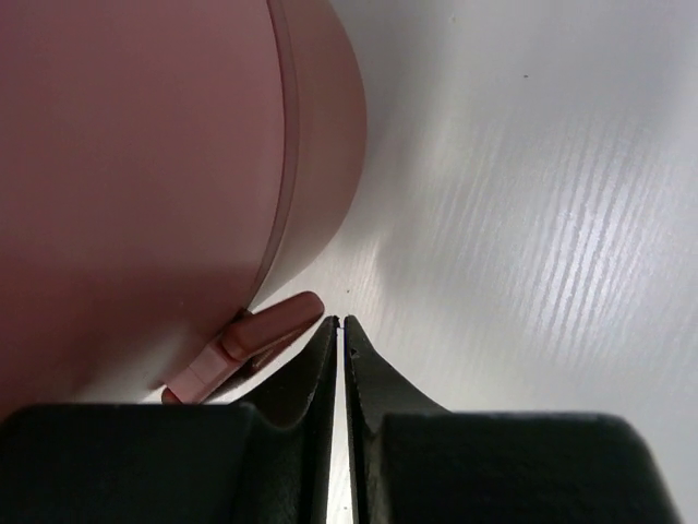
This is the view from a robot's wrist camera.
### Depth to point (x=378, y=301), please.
194 millimetres

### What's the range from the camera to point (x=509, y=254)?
173 millimetres

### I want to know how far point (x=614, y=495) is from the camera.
30 millimetres

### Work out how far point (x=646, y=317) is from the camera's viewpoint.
165 millimetres

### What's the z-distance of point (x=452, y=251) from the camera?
179 millimetres

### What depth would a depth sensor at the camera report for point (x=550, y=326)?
176 millimetres

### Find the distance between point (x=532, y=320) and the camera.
177 millimetres

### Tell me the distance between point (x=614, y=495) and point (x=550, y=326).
160 millimetres

